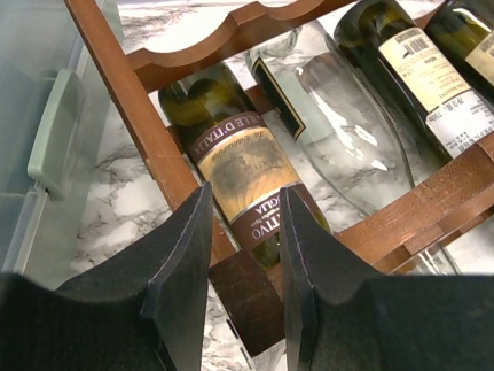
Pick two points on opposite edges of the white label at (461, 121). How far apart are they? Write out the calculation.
True size ≈ 5.4 cm
Edges: (437, 138), (485, 105)
Apparent size = √((485 - 437)² + (138 - 105)²) = 58 px
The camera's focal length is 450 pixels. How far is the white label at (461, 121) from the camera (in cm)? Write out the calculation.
Distance from the camera = focal length × true size / apparent size = 450 × 5.4 / 58 = 41.9 cm
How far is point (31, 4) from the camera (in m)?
0.320
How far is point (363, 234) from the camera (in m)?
0.167
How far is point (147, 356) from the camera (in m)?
0.064
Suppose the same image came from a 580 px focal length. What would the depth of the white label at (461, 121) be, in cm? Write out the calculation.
Distance from the camera = focal length × true size / apparent size = 580 × 5.4 / 58 = 54.0 cm
